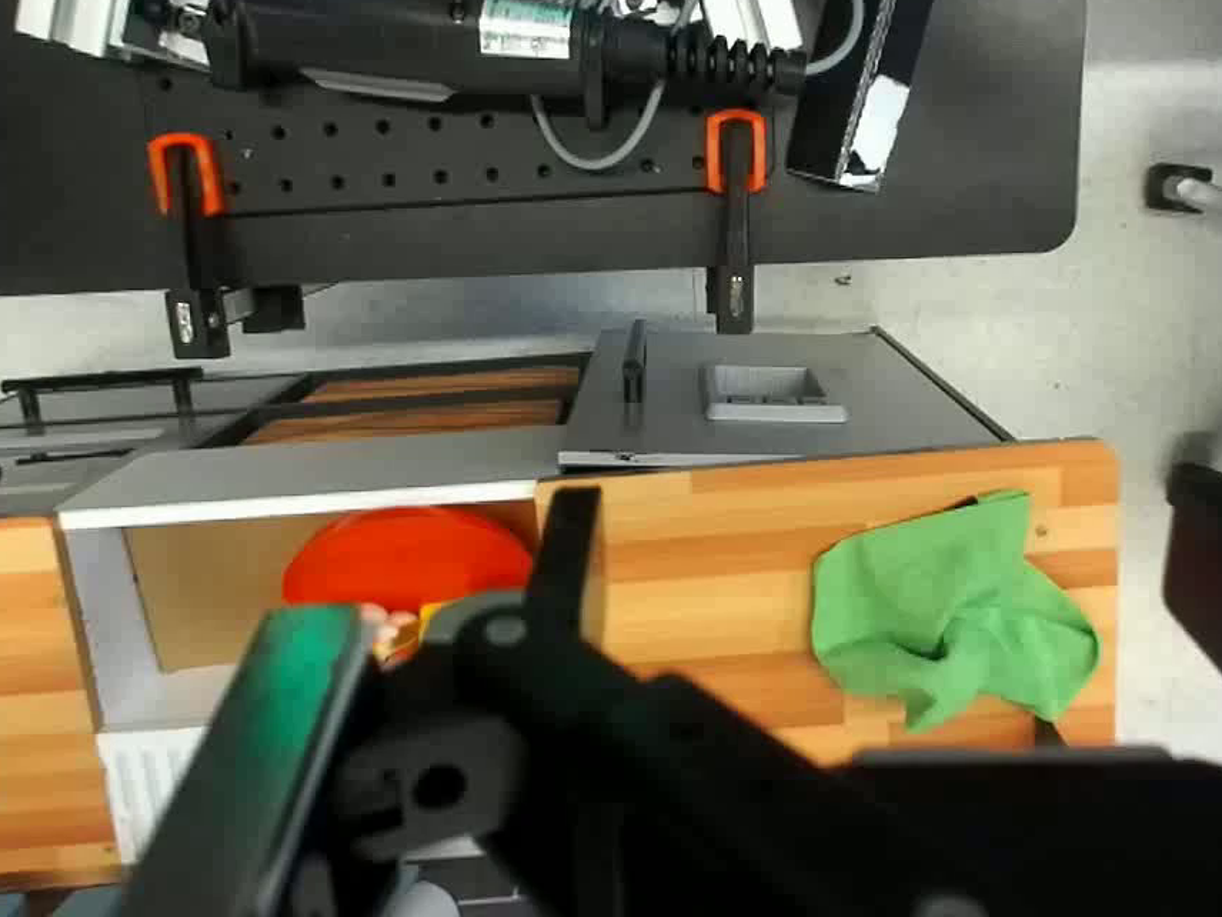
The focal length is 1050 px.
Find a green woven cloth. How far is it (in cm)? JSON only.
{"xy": [947, 626], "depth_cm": 66.1}
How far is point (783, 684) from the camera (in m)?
0.738
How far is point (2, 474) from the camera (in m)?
0.833
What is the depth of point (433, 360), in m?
1.288
